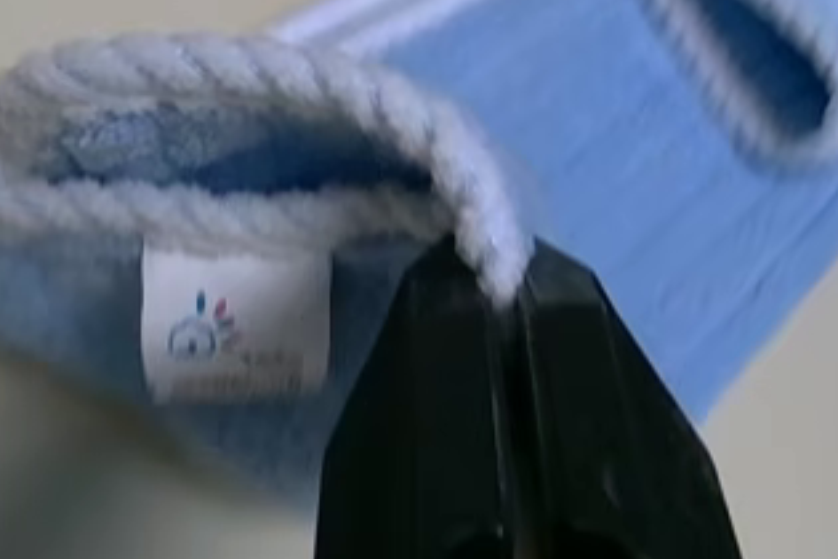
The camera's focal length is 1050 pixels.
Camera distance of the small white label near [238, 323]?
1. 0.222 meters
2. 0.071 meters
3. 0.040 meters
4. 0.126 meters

4.

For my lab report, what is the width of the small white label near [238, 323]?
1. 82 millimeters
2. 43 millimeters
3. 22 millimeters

3.

